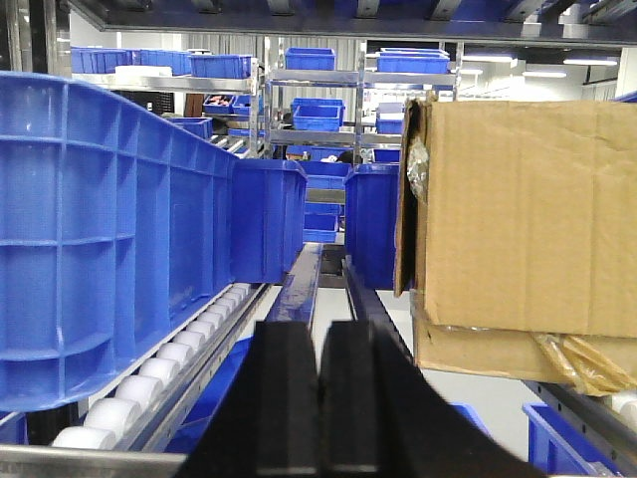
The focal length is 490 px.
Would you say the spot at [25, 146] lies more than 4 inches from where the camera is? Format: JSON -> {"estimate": true}
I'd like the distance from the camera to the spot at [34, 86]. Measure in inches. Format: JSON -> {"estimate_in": 9.4}
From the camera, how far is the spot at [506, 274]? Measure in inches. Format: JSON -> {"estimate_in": 13.9}
